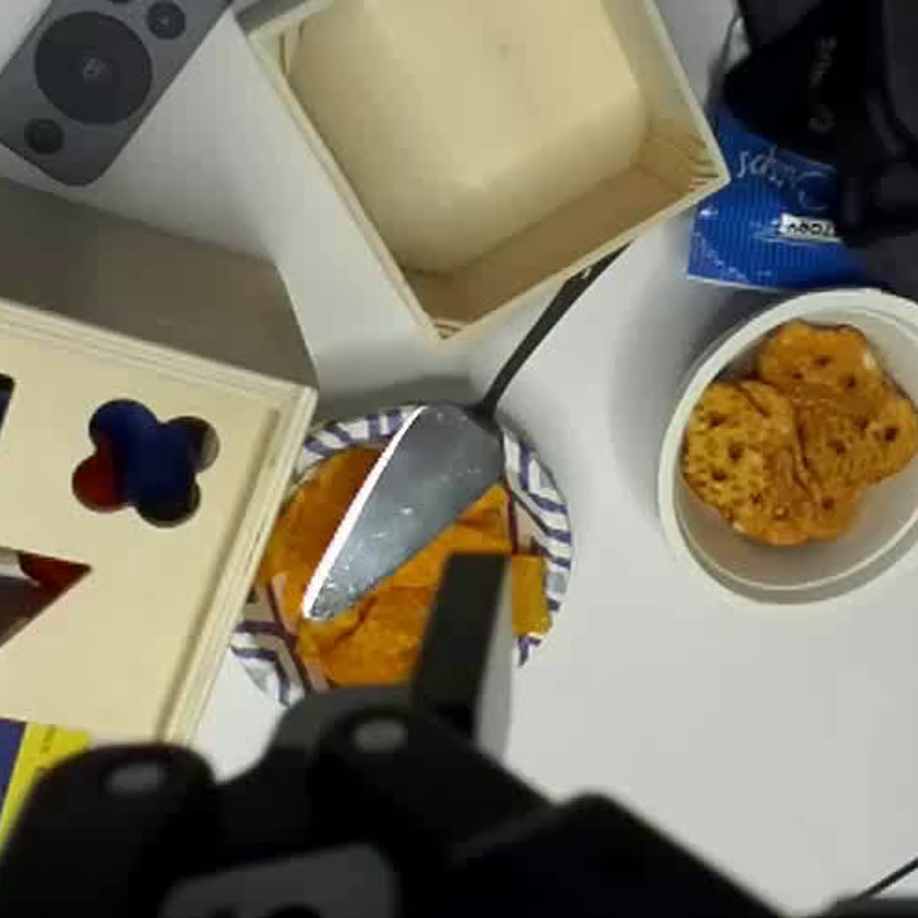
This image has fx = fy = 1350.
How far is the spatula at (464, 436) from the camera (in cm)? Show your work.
Real size ~ 4.1 cm
Edge pixels: (436, 405), (501, 475)
Size in pixels = sqrt((501 - 436)**2 + (475 - 405)**2) = 96 px
Depth = focal length * real size / size in pixels = 1350 * 4.1 / 96 = 57.7 cm
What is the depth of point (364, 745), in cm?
11.3
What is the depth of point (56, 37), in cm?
47.7
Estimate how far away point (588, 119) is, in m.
0.553
